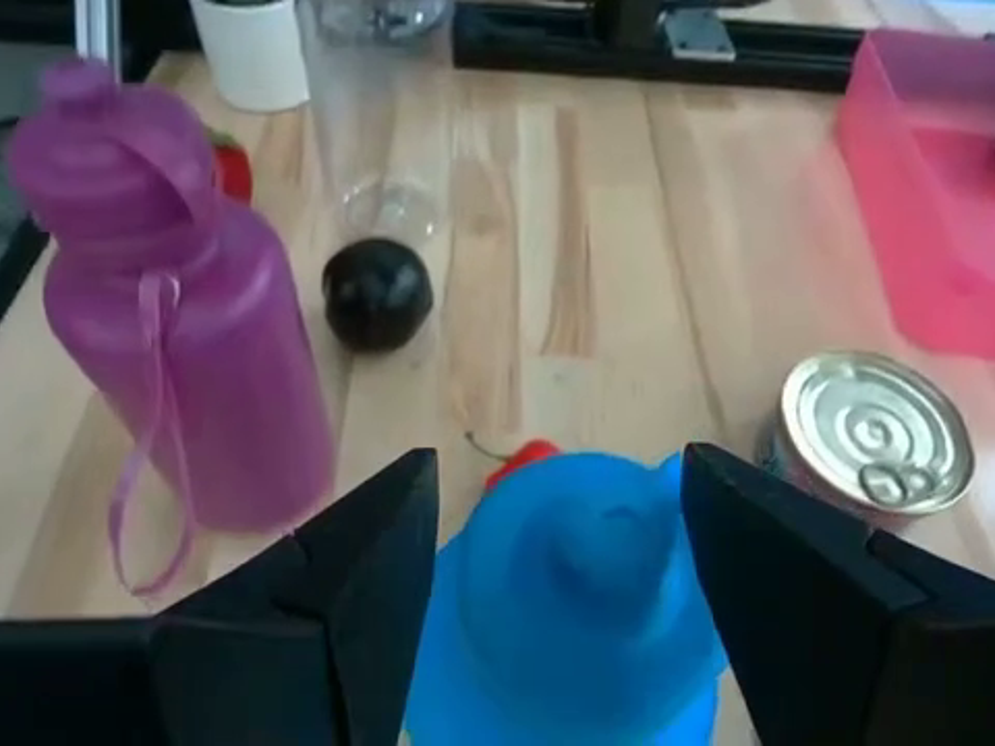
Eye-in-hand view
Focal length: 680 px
**Question:** If the gripper traveled in a straight line from the camera to each object, which trip would be longer, the bottle at pixel <171, 293> or the dark fruit at pixel <374, 280>?
A: the dark fruit
B: the bottle
**Answer:** A: the dark fruit

**Question:** Sliding the camera sideways to centre the small red strawberry at pixel <235, 154>, which way should it move, left or right?
A: right
B: left
**Answer:** B: left

**Question:** Which way should the wrist shift in the image, right or left, to go from hovering above the bottle at pixel <171, 293> to hovering above the dark fruit at pixel <374, 280>?
A: right
B: left
**Answer:** A: right

**Question:** Which side of the bottle at pixel <171, 293> is the midpoint between the dark fruit at pixel <374, 280> and the bottle at pixel <171, 293>, right or left?
A: left
B: right
**Answer:** B: right

**Question:** Switching sharp focus from the dark fruit at pixel <374, 280> to the bottle at pixel <171, 293>, should the focus distance move farther or nearer?
A: farther
B: nearer
**Answer:** B: nearer

